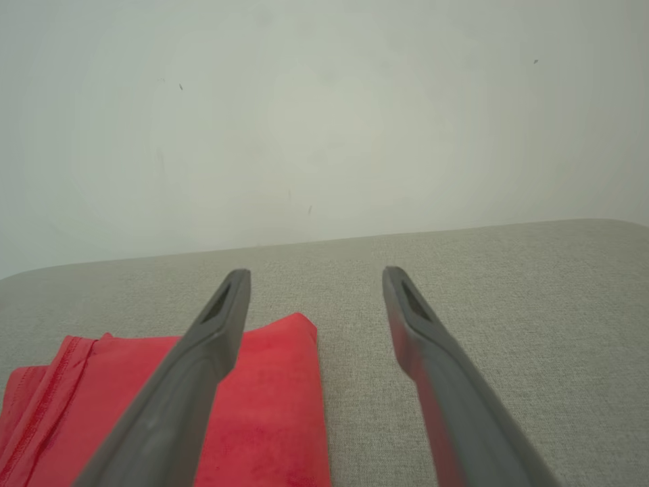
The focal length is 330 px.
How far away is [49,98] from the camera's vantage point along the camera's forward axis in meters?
0.631

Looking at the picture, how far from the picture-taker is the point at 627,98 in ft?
1.653

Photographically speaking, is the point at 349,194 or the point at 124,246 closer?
the point at 349,194

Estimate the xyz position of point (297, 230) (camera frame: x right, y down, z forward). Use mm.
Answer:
(-54, -27, 662)

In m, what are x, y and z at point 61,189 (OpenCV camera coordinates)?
(-0.558, -0.116, 0.701)

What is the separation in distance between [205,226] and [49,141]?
0.350 metres

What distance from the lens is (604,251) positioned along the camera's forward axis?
1.148ft

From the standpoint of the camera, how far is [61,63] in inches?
23.80

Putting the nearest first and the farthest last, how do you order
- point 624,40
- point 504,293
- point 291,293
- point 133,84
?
1. point 504,293
2. point 291,293
3. point 624,40
4. point 133,84

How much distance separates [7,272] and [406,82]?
1.029m

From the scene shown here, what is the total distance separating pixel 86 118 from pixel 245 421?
2.280 feet

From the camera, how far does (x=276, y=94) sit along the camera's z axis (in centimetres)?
57.6

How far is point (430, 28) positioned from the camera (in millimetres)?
513

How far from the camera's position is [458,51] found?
0.518 meters

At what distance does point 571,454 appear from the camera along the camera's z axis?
0.166 meters

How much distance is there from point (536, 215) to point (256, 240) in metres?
0.532

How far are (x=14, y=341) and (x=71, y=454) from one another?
245 millimetres

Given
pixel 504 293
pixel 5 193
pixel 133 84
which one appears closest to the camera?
pixel 504 293

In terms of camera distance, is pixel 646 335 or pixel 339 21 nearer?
pixel 646 335

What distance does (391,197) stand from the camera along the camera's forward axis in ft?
2.012

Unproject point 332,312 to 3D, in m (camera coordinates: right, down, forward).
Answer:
(0.008, 0.064, 0.303)

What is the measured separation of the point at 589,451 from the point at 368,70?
55.0 centimetres
